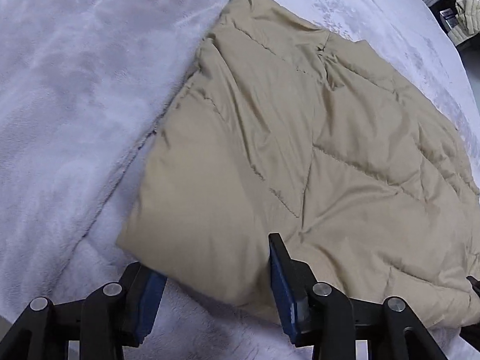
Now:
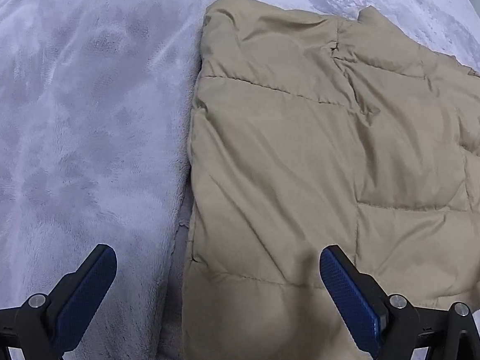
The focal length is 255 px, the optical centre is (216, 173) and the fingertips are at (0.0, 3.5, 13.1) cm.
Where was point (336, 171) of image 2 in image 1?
[300, 114]
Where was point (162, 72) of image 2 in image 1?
[183, 29]
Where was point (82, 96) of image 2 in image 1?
[118, 18]
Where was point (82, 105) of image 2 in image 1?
[116, 24]
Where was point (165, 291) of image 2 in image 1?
[120, 176]
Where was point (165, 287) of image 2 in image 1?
[121, 172]
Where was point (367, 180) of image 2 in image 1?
[324, 130]
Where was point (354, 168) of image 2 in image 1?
[314, 117]
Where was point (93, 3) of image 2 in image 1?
out of view
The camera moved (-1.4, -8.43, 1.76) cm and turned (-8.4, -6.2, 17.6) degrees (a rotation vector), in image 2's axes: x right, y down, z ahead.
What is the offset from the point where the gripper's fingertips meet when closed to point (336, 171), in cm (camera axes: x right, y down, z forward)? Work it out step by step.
In image 1: (300, 114)
Lens distortion: large, but it mostly cancels out here
Without the rotation = (300, 114) rotated by (8.4, 6.2, -17.6) degrees = (307, 40)
Parallax in y = 40 − 171 = -131 px
Pixels from centre = 40 − 173 = -133 px
Depth = (focal length × move down − pixels from centre × move ahead) / parallax = (255 × (-8.43) − (-133) × 1.76) / (-131) = (-2149.65 − (-234.08)) / (-131) = -1915.57 / (-131) = 14.6 cm
Right of the camera ≈ 7.4 cm
Down from the camera ≈ -0.1 cm
Offset = (right, down, depth) − fingertips = (7.4, -0.1, 14.6) − (0.0, 3.5, 13.1) = (7.4, -3.6, 1.5) cm
Between the fingers? no
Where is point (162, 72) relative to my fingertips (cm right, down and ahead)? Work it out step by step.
In image 1: (183, 29)
Lens distortion: too large to triangulate
Depth ≈ 19.5 cm
Right of the camera ≈ -4.4 cm
Down from the camera ≈ -8.3 cm
Offset = (right, down, depth) − fingertips = (-4.4, -8.3, 19.5) − (0.0, 3.5, 13.1) = (-4.4, -11.8, 6.4) cm
Between the fingers? no
